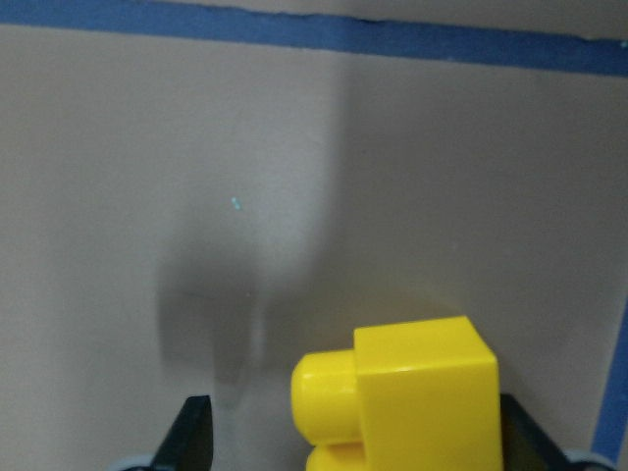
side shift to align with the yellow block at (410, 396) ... 0.013 m right
